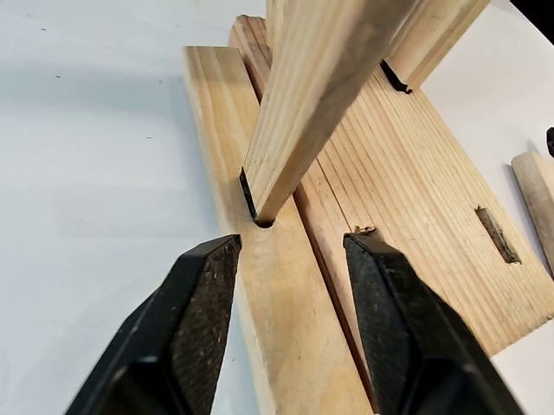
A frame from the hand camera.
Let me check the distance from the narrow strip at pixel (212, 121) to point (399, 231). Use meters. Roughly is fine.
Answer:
The distance is about 0.11 meters.
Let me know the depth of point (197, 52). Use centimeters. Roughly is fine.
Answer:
15 centimeters or so.
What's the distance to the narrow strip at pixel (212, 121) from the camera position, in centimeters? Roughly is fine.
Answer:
Around 13 centimeters.
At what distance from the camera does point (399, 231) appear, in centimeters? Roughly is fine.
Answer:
Depth: 14 centimeters.
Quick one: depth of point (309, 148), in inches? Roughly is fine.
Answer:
That's 3 inches.
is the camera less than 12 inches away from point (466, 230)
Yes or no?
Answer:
Yes
